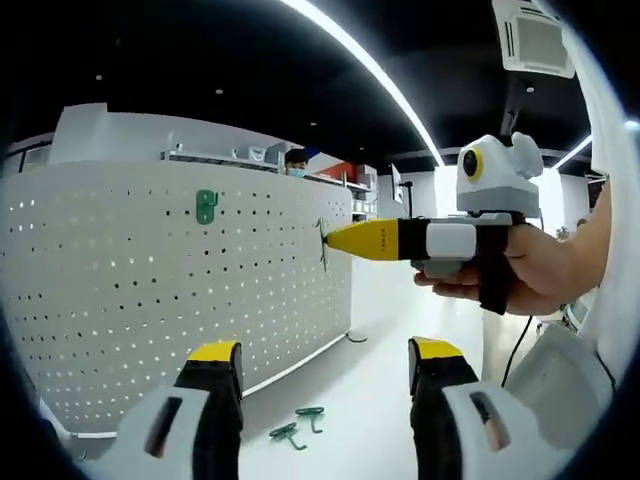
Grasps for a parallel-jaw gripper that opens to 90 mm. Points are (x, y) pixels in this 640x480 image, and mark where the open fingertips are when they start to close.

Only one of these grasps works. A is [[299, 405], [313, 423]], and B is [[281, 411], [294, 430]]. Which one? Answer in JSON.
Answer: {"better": "A", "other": "misses"}

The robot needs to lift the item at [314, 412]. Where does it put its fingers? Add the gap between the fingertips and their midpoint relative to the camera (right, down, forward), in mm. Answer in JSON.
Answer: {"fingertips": [[280, 413], [338, 413]], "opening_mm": 89, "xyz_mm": [-21, 261, 246]}

